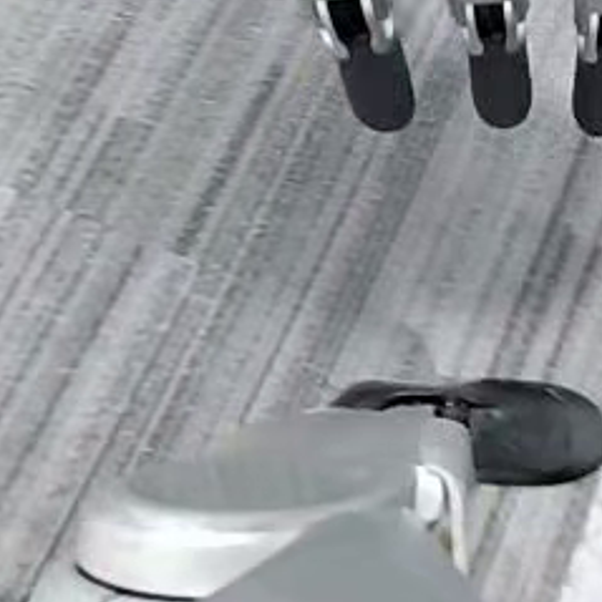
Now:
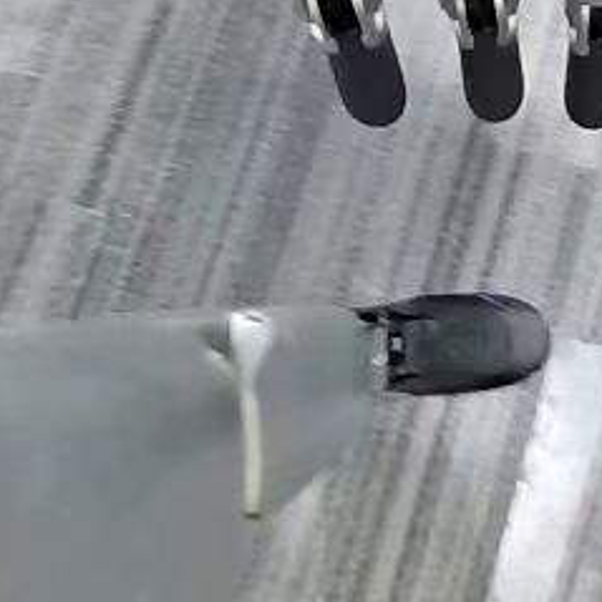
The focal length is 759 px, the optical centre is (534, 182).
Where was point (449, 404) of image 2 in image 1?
[502, 495]
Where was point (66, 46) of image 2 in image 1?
[182, 98]
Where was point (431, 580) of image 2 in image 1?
out of view
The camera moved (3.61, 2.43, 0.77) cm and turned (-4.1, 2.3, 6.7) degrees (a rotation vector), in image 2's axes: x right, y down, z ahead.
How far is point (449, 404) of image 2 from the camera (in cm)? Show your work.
Match in image 1: (502, 495)
Lens distortion: small
Without the rotation = (502, 495) rotated by (4.1, -2.3, -6.7) degrees = (505, 437)
Shift in x = 505 - 449 = 56 px
Pixels from centre = 505 - 534 = -29 px
Depth = (focal length × move right - pixels from centre × move ahead) / shift = (759 × 3.61 - (-29) × 0.77) / 56 = (2739.99 - (-22.33)) / 56 = 2762.32 / 56 = 49.3 cm
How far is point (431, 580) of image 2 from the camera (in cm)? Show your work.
Match in image 1: out of view, so can't triangulate
Estimated depth ≈ 48.8 cm
